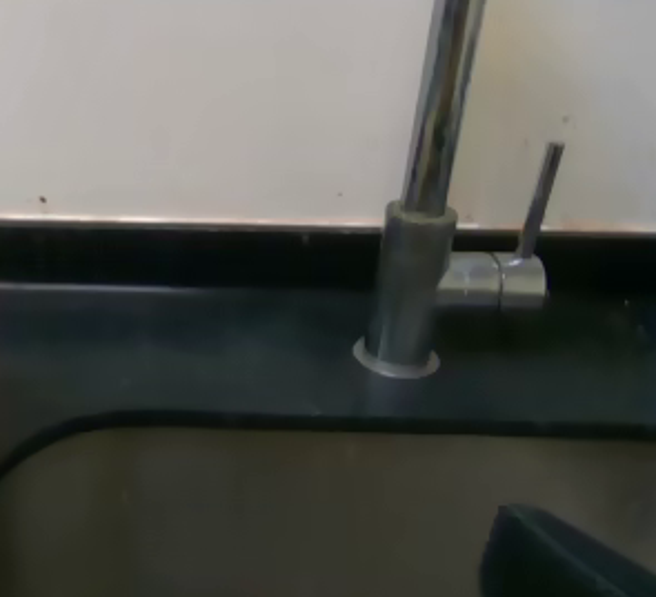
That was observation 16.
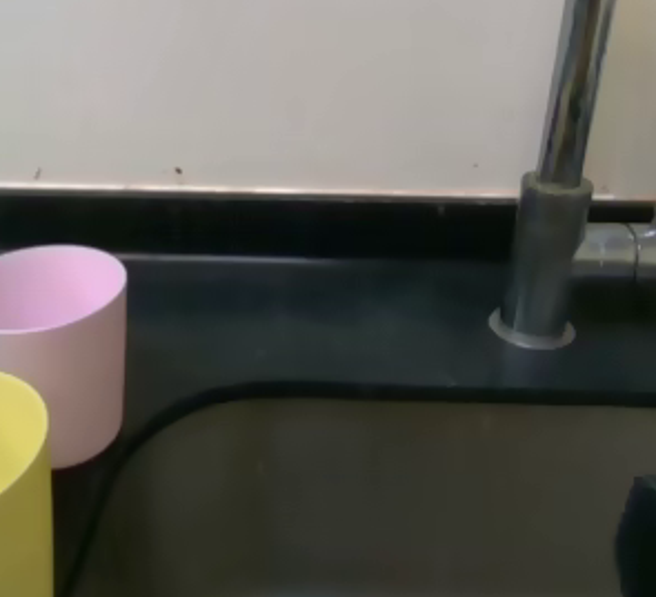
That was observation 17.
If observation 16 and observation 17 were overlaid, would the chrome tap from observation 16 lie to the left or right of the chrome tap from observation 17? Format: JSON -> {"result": "left"}
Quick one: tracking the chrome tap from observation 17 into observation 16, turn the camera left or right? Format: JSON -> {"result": "left"}
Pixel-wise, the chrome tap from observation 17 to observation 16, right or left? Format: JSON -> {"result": "left"}
